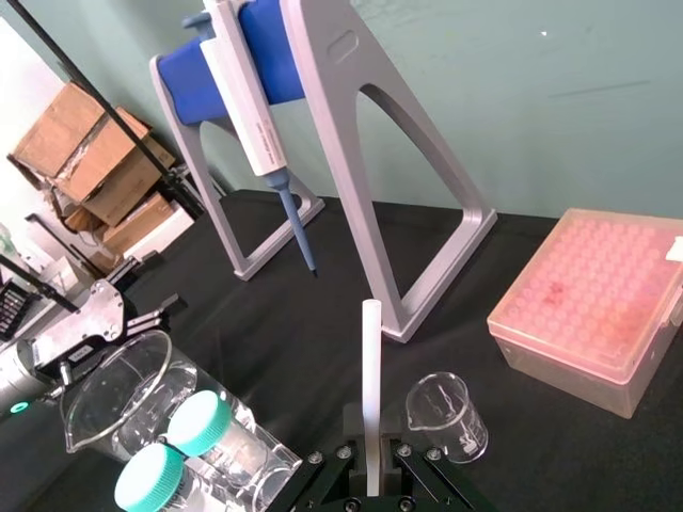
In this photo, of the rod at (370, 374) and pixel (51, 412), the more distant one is pixel (51, 412).
